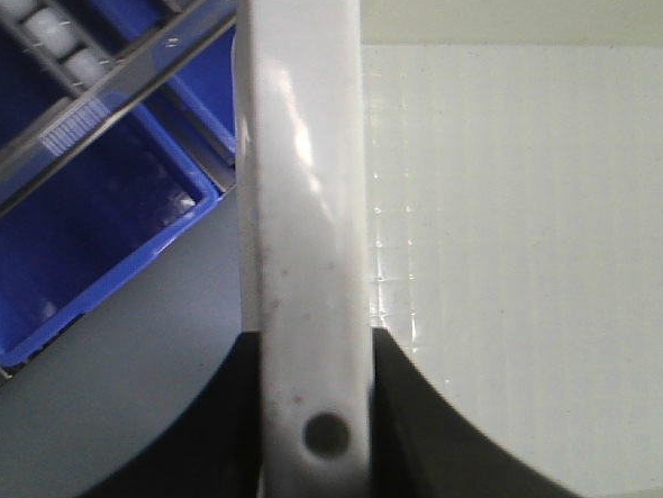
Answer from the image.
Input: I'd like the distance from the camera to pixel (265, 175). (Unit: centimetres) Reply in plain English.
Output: In this image, the depth of pixel (265, 175) is roughly 8.5 centimetres.
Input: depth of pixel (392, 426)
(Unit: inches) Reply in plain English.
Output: In camera coordinates, pixel (392, 426) has a depth of 3.4 inches.
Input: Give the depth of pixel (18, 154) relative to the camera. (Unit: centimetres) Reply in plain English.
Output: The z-distance from the camera to pixel (18, 154) is 39.5 centimetres.
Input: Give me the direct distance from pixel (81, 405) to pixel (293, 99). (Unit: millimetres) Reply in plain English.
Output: distance from pixel (81, 405) to pixel (293, 99) is roughly 1076 millimetres
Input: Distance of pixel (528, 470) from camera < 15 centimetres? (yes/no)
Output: yes
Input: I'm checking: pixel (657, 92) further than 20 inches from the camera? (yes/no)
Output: no
